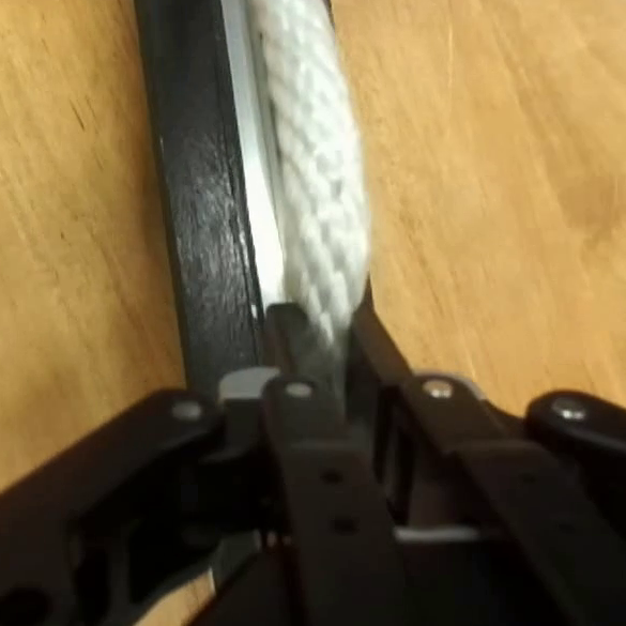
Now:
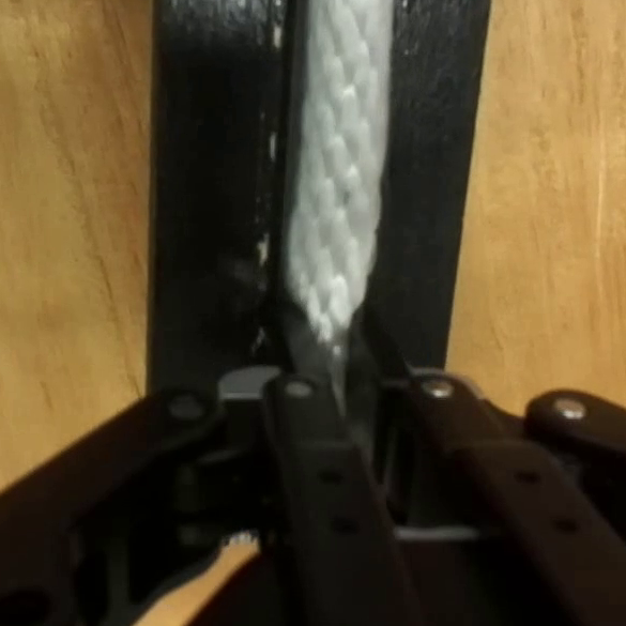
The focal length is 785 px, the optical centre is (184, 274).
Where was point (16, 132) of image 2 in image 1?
[79, 401]
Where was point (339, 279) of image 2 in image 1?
moved
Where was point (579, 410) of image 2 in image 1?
on the gripper
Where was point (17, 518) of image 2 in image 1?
on the gripper
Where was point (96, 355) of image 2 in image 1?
hidden
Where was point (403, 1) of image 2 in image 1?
hidden
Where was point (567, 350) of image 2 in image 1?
hidden
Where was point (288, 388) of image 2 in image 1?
on the gripper
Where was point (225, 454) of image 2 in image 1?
on the gripper
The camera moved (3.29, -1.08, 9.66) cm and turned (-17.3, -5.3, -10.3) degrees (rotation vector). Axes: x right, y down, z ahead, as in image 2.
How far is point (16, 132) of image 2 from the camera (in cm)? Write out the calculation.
In image 1: (79, 401)
Lens distortion: small
Without the rotation = (79, 401) rotated by (17.3, 5.3, 10.3) degrees = (153, 149)
Shift in x = 153 - 16 = 137 px
Pixels from centre = 153 - 184 = -31 px
Depth = (focal length * move right - pixels from centre * move ahead) / shift = (785 * 3.29 - (-31) * 9.66) / 137 = (2582.65 - (-299.46)) / 137 = 2882.11 / 137 = 21.0 cm
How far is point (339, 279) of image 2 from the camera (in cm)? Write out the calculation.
In image 1: it moved, so can't triangulate
Depth by eye ≈ 15.5 cm
